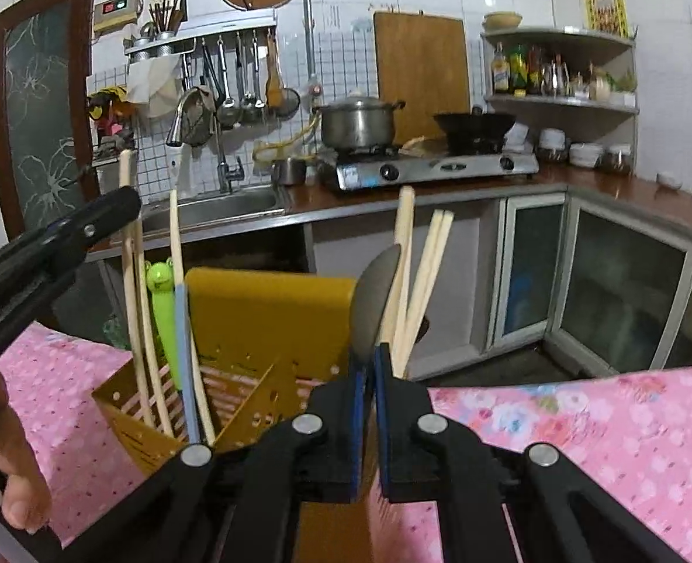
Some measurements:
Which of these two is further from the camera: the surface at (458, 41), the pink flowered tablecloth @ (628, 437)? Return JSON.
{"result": "surface at (458, 41)"}
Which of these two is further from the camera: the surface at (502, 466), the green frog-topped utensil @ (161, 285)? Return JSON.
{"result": "green frog-topped utensil @ (161, 285)"}
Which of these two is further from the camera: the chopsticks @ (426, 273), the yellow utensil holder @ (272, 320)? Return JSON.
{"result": "yellow utensil holder"}
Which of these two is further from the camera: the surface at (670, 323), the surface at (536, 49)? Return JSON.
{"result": "surface at (536, 49)"}
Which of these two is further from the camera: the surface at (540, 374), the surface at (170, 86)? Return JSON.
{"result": "surface at (540, 374)"}
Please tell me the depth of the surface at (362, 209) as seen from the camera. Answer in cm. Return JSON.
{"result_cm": 90.6}
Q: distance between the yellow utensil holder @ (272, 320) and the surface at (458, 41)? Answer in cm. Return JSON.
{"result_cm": 162.8}
